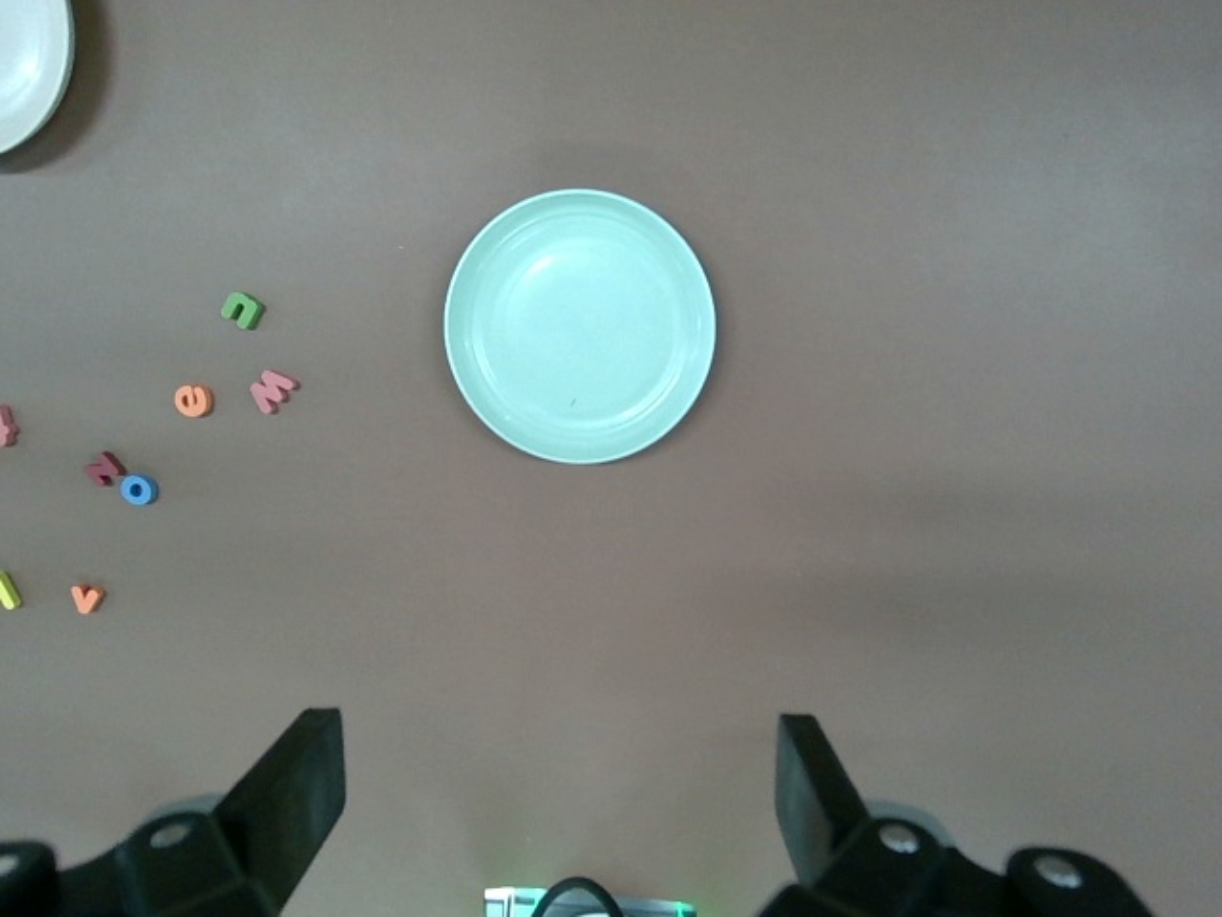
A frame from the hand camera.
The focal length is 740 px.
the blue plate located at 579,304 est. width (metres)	0.20
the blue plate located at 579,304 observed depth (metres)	0.56
